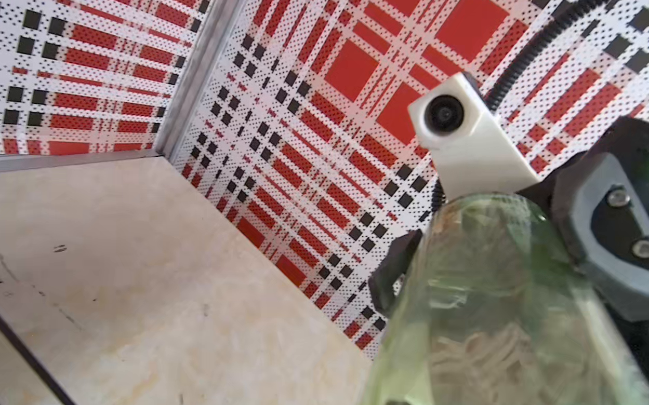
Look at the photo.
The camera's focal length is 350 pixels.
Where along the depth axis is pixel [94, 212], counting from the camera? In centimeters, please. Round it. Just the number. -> 47
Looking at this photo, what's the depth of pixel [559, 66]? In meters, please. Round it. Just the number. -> 0.53
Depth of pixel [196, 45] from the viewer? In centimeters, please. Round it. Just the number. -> 66
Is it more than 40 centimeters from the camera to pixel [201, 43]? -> yes
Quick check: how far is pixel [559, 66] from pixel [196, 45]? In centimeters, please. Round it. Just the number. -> 59
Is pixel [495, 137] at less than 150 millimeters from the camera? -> no
